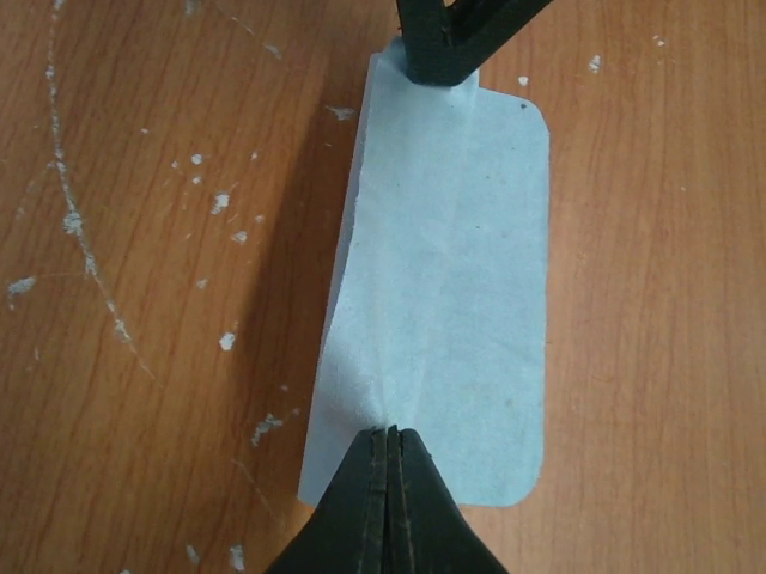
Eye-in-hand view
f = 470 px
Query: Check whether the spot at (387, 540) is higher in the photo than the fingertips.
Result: No.
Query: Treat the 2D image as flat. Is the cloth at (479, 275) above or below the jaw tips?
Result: In the 2D image, the cloth at (479, 275) is above the jaw tips.
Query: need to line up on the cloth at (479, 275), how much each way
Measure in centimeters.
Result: Roughly 2.9 cm right and 1.5 cm up.
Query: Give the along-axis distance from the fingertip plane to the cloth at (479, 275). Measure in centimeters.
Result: Something like 6.2 cm.
